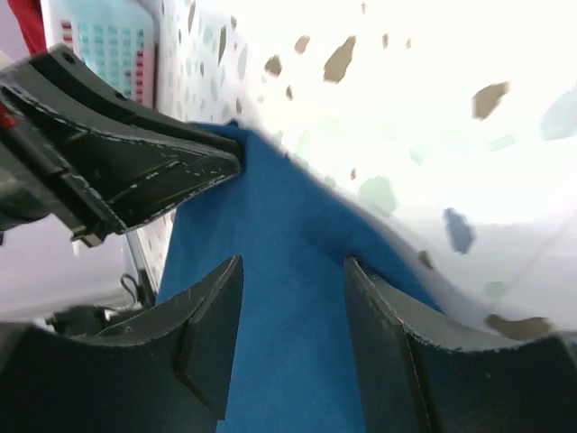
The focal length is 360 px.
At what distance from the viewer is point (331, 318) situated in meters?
0.169

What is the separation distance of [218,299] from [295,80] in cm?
13.2

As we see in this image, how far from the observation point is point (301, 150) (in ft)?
0.631

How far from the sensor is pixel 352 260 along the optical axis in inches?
5.45

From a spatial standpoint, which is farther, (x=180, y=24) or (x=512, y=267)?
(x=180, y=24)

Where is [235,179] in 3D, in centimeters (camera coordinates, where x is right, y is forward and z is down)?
(-4.1, 24.3, -2.9)

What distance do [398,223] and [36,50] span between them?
17.75 inches

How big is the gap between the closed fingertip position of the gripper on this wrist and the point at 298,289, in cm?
4.2

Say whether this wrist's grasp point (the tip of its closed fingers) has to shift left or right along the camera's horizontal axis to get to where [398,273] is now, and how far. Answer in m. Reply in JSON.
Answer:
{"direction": "right", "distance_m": 0.042}

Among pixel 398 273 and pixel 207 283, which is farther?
pixel 398 273

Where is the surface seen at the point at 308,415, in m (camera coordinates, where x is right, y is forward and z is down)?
(0.007, 0.176, 0.097)

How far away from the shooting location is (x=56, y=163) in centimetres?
18.9

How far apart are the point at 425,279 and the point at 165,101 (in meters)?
0.370

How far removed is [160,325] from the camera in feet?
0.256

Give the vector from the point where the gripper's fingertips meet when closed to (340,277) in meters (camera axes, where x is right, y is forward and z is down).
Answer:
(0.022, 0.016, 0.008)

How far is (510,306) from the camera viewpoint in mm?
109

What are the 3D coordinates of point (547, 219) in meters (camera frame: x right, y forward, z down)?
(0.070, 0.098, -0.001)

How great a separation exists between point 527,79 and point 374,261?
82 mm

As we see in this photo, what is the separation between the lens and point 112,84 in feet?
1.255

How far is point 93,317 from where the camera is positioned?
51.3cm

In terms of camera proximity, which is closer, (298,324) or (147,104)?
(298,324)

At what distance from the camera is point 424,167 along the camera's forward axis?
0.425 ft

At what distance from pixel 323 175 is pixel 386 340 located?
11.0 centimetres

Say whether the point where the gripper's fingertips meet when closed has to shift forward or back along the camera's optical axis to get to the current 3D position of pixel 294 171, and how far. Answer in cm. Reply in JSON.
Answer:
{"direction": "forward", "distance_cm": 4.5}

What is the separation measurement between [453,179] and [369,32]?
0.070 meters

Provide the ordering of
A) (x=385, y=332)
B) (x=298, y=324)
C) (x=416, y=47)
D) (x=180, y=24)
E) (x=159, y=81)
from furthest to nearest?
(x=159, y=81)
(x=180, y=24)
(x=298, y=324)
(x=416, y=47)
(x=385, y=332)

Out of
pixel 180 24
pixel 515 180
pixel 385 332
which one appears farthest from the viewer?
pixel 180 24
